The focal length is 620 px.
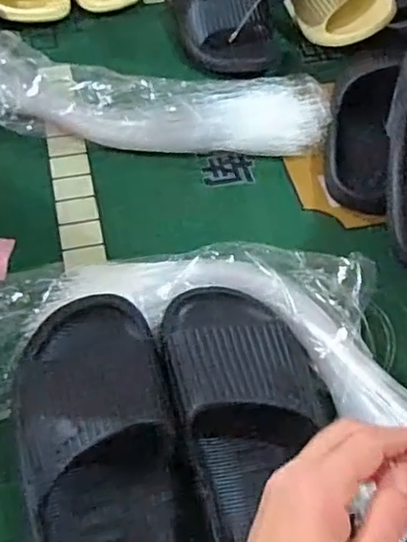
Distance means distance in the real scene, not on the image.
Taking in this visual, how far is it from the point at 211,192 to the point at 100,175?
0.381ft

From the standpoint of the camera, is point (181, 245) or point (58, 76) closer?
point (181, 245)

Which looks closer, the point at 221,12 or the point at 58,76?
the point at 58,76

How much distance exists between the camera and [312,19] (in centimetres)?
75.4

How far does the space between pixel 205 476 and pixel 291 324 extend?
5.73 inches

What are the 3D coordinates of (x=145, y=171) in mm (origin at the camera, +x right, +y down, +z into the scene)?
(-60, -105, 647)

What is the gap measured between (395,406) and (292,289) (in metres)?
0.125

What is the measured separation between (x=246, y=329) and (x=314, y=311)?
2.58 inches

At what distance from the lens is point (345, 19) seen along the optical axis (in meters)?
0.736

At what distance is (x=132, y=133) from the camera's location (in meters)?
0.647

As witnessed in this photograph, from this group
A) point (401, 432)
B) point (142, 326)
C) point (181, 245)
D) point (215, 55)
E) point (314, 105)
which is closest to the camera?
point (401, 432)

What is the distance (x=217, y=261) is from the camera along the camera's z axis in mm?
549

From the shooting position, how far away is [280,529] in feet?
0.938

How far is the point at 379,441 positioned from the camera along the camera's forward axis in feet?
1.001

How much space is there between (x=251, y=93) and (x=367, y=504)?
0.484 metres

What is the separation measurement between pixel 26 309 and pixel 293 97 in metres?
0.368

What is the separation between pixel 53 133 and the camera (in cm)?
67.5

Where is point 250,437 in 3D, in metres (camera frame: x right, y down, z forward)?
(0.034, 0.118, 0.448)

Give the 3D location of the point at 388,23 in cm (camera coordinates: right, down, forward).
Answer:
(22.6, -30.2, 73.7)

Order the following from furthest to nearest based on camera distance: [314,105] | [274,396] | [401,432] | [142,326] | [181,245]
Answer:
[314,105] → [181,245] → [142,326] → [274,396] → [401,432]

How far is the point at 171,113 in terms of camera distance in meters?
0.647

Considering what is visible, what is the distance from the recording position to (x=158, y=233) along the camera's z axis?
603mm

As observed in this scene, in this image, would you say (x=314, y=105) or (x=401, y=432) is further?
(x=314, y=105)
